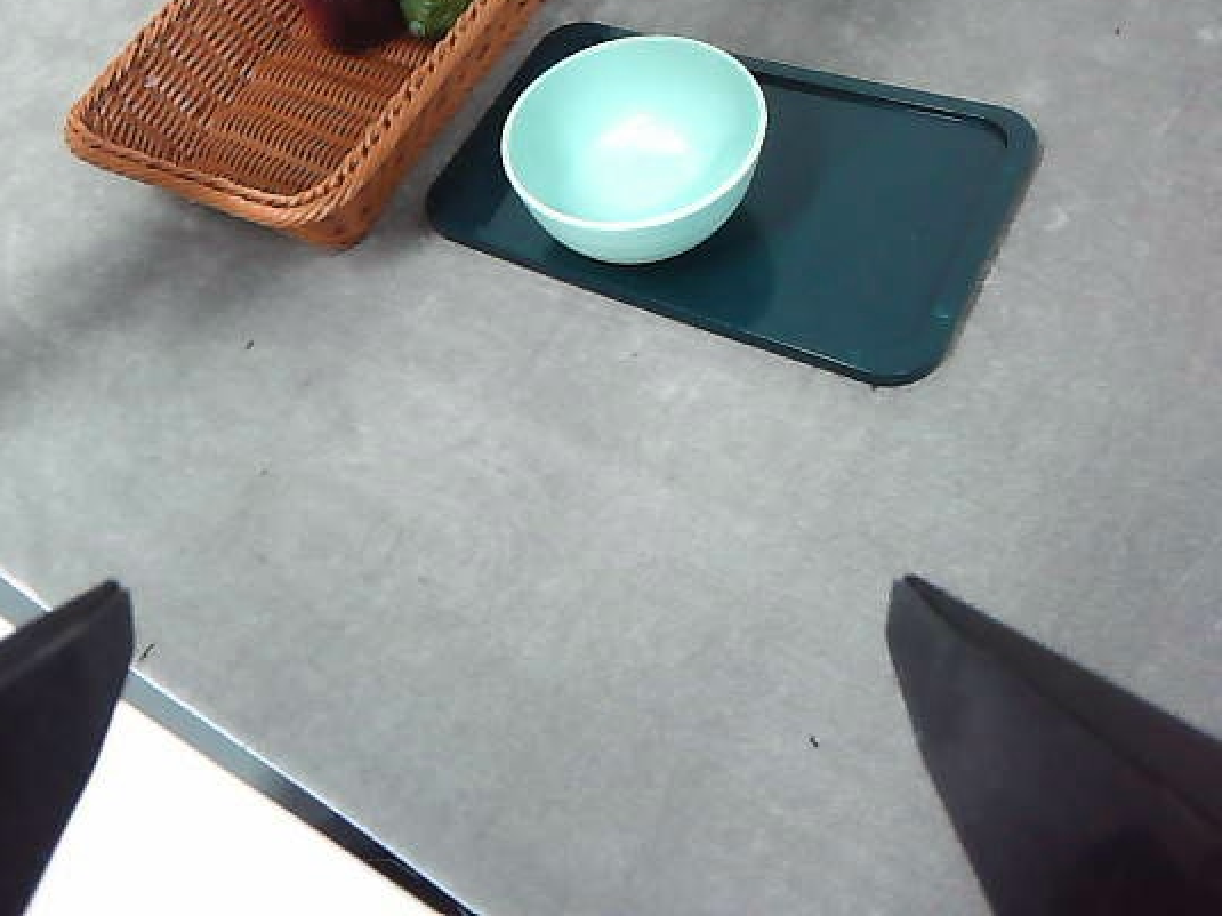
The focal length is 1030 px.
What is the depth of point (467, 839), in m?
0.37
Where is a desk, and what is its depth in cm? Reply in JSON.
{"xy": [560, 505], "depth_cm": 43.5}
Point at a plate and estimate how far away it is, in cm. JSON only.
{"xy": [880, 254], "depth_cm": 46.4}
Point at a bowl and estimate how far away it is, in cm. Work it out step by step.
Position in the image: (636, 145)
Edge pixels: (548, 233), (728, 54)
Apparent span = √((728 − 548)² + (233 − 54)²) = 254 px
True span ≈ 11.8 cm
Depth = focal length × true span ÷ apparent span = 1030 × 11.8 ÷ 254 = 47.9 cm
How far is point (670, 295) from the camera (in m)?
0.48
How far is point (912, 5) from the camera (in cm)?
54.8
